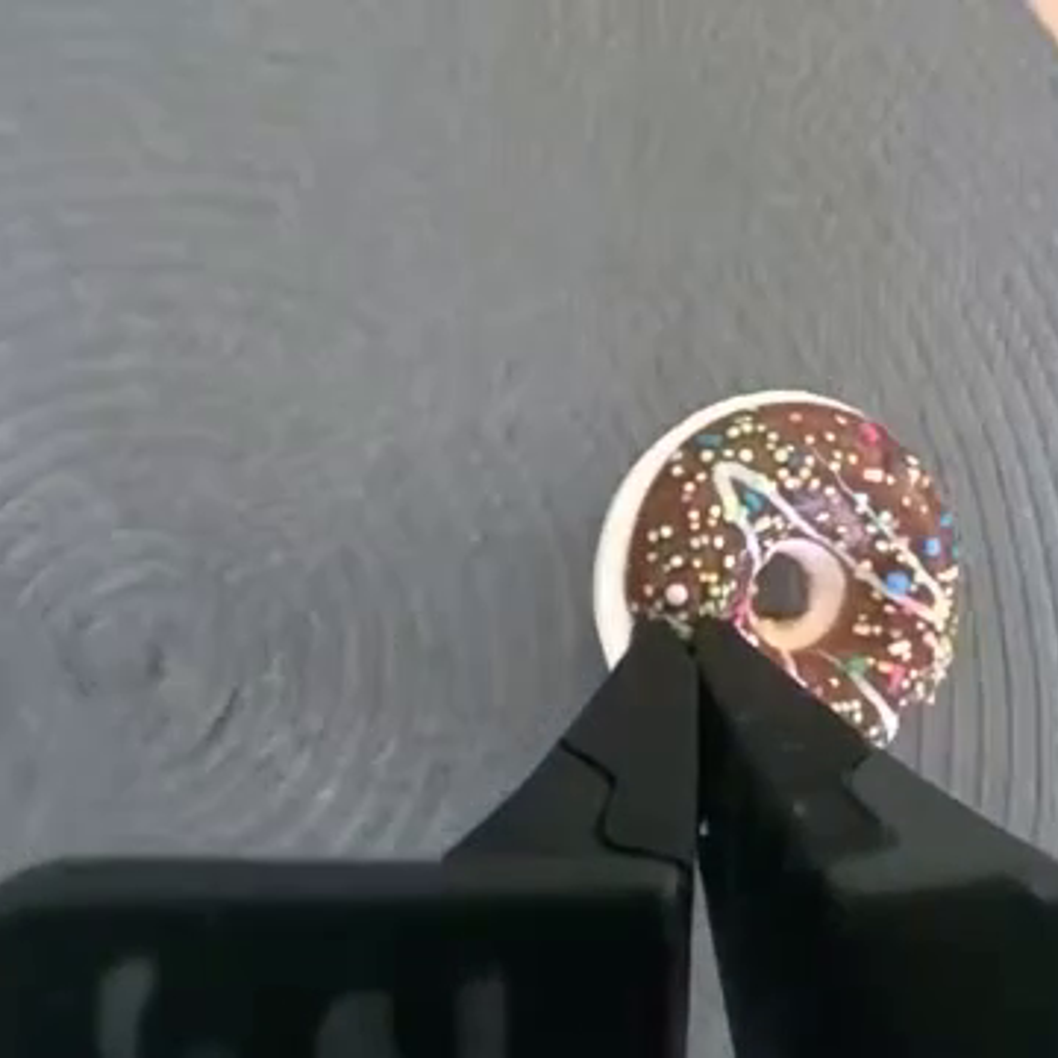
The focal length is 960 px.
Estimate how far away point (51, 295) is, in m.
0.13
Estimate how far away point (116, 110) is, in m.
0.14
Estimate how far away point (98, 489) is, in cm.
12.7
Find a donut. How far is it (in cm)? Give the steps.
Position in the image: (794, 542)
Edges: (658, 469), (955, 625)
Size in pixels = √((955 − 658)² + (625 − 469)²) = 335 px
Physical size ≈ 4.6 cm
Distance from the camera = focal length × physical size / size in pixels = 960 × 4.6 / 335 = 13.2 cm
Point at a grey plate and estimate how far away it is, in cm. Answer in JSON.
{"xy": [192, 310], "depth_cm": 13.3}
